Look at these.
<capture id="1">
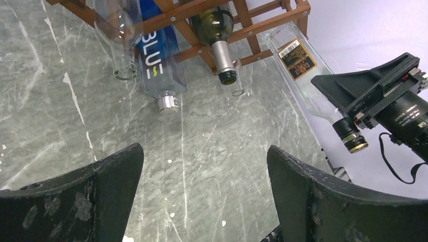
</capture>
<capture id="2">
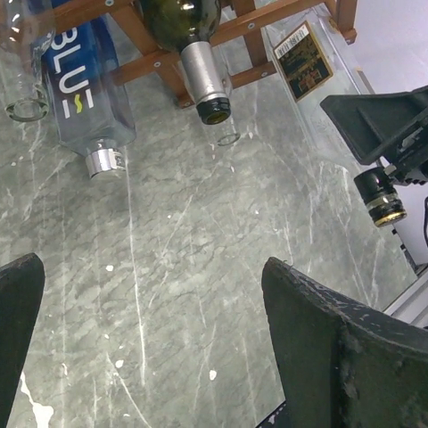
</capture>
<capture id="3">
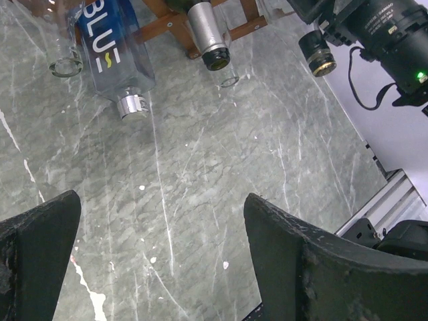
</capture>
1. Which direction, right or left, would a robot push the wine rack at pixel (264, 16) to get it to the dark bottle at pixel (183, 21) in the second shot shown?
left
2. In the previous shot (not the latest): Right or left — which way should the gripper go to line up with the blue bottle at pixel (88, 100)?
left
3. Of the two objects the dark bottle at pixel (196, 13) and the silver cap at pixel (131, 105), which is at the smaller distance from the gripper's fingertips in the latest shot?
the silver cap
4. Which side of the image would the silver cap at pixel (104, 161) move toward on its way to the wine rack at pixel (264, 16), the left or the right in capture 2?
right
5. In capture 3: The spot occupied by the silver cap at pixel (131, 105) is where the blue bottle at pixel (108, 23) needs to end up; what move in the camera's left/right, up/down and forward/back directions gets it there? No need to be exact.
3 centimetres right, 9 centimetres down and 0 centimetres back
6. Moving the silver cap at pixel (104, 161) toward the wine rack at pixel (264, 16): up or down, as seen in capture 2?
up
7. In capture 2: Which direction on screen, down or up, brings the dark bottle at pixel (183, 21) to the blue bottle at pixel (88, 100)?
down
